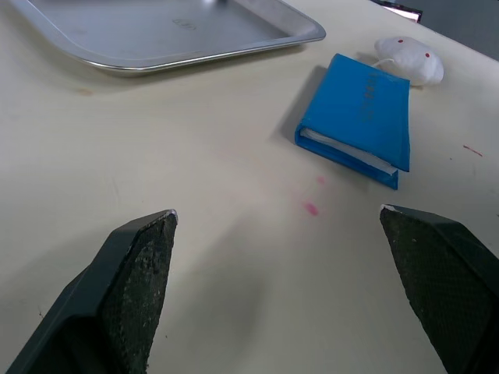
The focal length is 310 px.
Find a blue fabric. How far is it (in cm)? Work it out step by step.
Pixel: (359, 105)
Endpoints: (314, 95), (408, 138)
Size in the image = √((408 − 314)² + (138 − 95)²) = 103 px
Real size ≈ 8.1 cm
Depth = focal length × real size ÷ size in the image = 310 × 8.1 ÷ 103 = 24.4 cm
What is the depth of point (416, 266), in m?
0.083
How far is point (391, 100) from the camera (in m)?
0.279
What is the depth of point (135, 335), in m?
0.066
